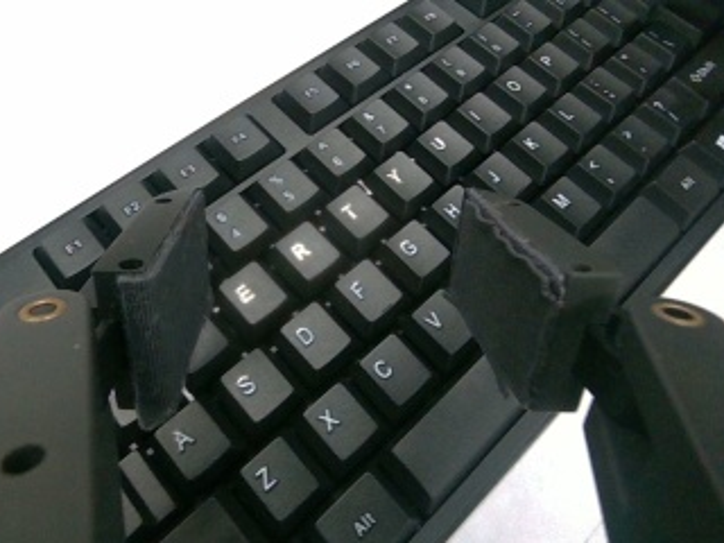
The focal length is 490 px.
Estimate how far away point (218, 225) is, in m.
0.133
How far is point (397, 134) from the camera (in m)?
0.149
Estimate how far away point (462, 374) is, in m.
0.125
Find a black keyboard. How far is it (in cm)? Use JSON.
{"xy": [582, 107], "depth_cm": 15.8}
